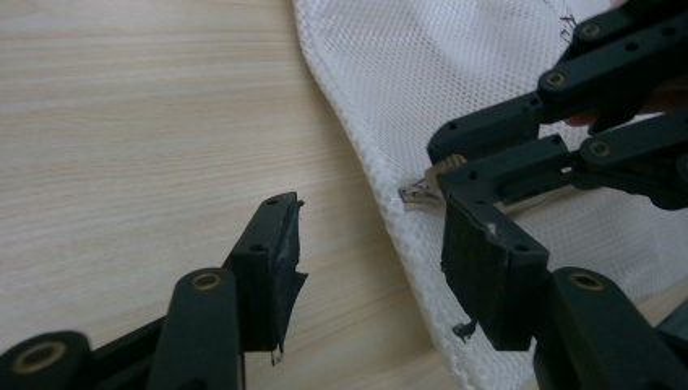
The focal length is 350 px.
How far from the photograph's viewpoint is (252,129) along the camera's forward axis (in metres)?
0.159

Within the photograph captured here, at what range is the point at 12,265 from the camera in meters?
0.107

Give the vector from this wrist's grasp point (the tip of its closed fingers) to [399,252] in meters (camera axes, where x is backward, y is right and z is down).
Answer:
(-0.032, 0.013, 0.016)

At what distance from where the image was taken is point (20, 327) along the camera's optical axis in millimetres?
102

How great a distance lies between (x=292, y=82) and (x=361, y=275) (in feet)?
0.335

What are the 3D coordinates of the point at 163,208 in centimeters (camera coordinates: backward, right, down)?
(-13.1, -6.8, 0.5)

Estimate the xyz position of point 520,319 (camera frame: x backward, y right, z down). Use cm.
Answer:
(-6.9, 3.5, 2.5)

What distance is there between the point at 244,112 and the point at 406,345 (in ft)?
0.411

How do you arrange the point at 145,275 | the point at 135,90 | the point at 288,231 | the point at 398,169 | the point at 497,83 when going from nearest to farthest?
the point at 288,231
the point at 145,275
the point at 135,90
the point at 398,169
the point at 497,83

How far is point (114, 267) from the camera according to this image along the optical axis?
0.385ft

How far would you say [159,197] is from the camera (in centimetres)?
13.2

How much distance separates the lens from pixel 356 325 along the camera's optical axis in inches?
5.67

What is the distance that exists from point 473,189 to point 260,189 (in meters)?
0.085

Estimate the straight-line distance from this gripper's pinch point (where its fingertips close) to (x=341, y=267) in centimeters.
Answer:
4.6

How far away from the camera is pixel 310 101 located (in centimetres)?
18.0

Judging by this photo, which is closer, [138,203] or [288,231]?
[288,231]

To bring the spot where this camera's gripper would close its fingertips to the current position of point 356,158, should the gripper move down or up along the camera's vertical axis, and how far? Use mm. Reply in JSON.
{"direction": "up", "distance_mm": 26}

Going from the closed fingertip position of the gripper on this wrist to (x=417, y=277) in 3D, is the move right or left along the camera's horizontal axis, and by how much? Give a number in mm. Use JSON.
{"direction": "right", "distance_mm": 20}

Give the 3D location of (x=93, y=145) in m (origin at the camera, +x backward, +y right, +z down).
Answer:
(-0.130, -0.093, -0.019)

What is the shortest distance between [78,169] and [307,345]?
0.105m

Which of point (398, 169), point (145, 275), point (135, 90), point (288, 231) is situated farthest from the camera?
point (398, 169)

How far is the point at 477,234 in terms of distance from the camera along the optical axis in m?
0.078

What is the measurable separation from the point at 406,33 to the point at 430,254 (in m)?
0.147

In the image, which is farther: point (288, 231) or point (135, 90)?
point (135, 90)

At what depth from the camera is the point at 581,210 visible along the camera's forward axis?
0.619ft

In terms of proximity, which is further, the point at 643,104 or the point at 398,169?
the point at 398,169

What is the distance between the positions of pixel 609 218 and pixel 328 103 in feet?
0.542
